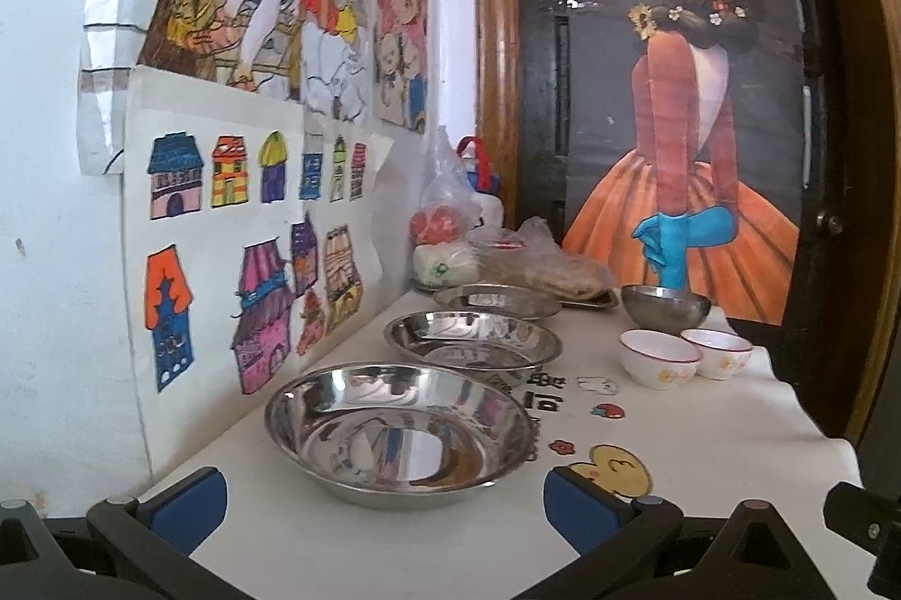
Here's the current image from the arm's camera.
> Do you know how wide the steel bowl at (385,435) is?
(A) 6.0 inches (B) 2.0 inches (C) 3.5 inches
A
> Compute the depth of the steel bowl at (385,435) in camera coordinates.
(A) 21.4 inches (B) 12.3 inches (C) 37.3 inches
B
